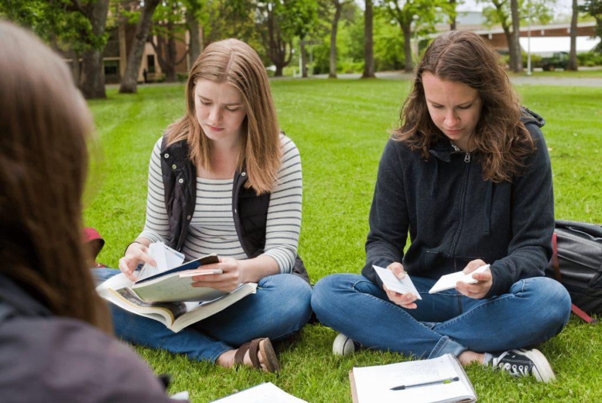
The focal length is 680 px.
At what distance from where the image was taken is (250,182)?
3121 millimetres

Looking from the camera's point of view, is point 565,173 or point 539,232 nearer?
point 539,232

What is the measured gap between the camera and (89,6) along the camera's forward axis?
66.4ft

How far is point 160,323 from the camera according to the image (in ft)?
9.98

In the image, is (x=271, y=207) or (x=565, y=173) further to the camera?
(x=565, y=173)

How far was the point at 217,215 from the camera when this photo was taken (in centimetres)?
322

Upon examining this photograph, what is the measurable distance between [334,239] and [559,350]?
2264 mm

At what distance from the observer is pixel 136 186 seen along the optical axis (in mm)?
7148

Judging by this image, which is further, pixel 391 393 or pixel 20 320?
pixel 391 393

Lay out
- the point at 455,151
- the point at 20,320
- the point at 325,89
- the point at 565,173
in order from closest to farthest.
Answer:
the point at 20,320, the point at 455,151, the point at 565,173, the point at 325,89

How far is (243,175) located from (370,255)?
2.25 feet

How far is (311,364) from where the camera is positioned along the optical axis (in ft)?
9.57

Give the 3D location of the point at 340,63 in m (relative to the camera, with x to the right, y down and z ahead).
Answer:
(3.05, -10.59, 52.59)

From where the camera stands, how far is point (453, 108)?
283 centimetres

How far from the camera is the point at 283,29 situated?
17844 millimetres

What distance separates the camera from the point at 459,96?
280cm

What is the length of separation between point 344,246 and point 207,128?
6.69ft

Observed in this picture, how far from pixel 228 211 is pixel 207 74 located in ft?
2.12

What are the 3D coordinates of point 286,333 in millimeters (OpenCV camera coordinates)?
(-67, 587, 3043)

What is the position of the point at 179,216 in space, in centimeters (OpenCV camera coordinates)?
(-58, 7, 325)

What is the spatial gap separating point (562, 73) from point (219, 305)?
33.0 metres

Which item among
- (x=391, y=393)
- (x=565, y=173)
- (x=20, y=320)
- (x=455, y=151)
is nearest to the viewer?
(x=20, y=320)

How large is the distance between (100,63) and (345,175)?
57.4 feet
